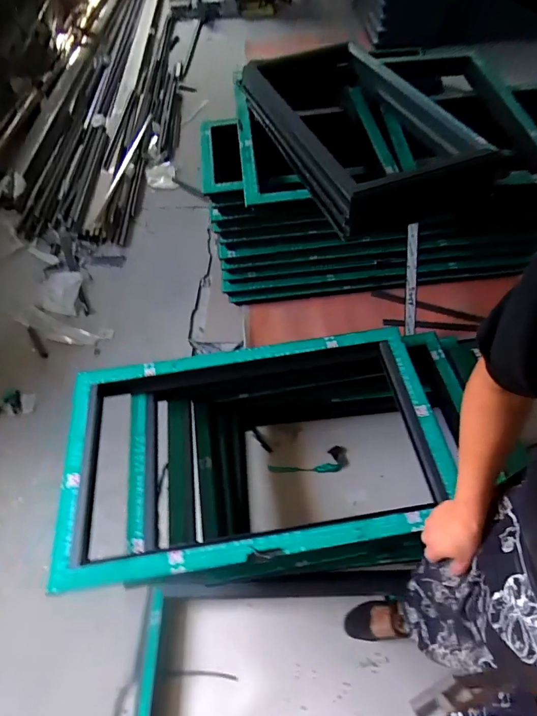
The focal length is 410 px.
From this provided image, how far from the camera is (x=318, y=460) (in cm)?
150.9

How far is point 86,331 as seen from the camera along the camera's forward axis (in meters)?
1.992

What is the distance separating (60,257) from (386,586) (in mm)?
2219

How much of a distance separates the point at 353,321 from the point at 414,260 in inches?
21.52

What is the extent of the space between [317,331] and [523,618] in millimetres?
1647

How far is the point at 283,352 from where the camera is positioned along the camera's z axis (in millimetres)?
1246

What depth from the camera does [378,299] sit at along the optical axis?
1.933m

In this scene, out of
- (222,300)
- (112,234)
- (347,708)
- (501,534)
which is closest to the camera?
(501,534)

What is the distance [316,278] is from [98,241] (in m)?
1.333

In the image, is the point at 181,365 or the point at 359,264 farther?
the point at 359,264

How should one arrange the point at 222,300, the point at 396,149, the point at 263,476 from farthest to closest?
the point at 222,300, the point at 263,476, the point at 396,149

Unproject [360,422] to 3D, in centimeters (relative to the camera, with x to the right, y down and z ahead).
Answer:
(35.6, 25.1, 157.0)

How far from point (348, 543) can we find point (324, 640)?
51.1cm

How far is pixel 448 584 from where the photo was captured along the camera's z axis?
2.145 feet

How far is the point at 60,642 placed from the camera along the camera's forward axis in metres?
1.280

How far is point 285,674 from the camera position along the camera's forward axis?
46.18 inches

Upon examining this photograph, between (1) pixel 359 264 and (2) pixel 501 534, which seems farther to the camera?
(1) pixel 359 264

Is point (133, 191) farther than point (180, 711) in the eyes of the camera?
Yes

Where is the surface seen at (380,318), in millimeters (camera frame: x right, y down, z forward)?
(562, -200, 2029)

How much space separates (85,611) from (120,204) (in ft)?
7.368

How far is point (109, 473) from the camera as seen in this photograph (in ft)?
4.639

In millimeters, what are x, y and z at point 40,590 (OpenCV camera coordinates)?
(-763, 780, 1359)

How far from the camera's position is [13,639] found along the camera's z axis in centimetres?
128.6
